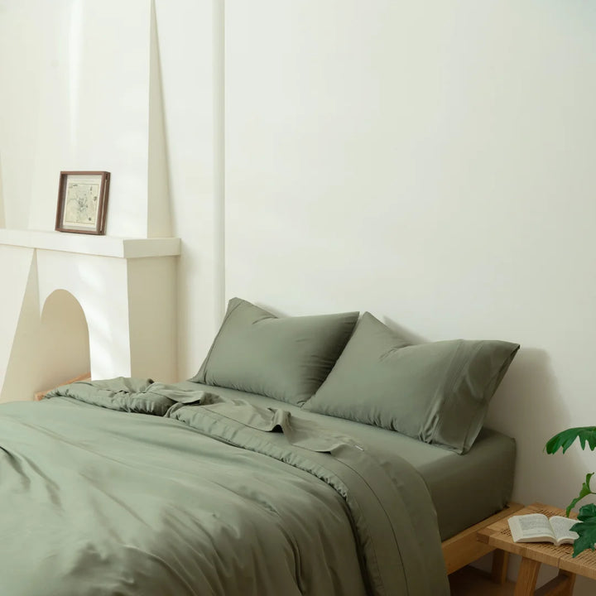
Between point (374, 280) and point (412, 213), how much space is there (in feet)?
1.20

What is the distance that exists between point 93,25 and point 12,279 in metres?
1.66

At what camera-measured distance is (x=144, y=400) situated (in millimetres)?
3143

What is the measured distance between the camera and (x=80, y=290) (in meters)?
4.62

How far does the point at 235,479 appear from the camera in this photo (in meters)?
2.38

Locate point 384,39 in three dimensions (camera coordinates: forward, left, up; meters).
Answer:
(3.44, -0.38, 1.14)

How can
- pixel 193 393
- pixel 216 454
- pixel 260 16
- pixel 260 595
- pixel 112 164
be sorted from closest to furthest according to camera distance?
pixel 260 595 → pixel 216 454 → pixel 193 393 → pixel 260 16 → pixel 112 164

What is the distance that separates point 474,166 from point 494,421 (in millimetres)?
1040

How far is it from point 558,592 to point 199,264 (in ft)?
8.38

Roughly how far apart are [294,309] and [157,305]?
97 cm

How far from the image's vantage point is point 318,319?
11.8 ft

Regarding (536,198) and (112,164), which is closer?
(536,198)

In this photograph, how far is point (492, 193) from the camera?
3.13 metres

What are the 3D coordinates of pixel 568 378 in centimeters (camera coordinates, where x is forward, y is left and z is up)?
(296, -102, -30)

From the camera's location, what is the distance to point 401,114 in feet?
11.2

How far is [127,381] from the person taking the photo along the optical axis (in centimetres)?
349

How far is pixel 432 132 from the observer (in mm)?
3305

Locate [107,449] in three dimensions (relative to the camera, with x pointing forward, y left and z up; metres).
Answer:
(2.70, 0.66, -0.52)

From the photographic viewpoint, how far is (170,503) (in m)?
2.19

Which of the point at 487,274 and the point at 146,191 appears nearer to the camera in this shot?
the point at 487,274

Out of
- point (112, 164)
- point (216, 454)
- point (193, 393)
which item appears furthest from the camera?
point (112, 164)

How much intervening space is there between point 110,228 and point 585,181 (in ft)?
9.29
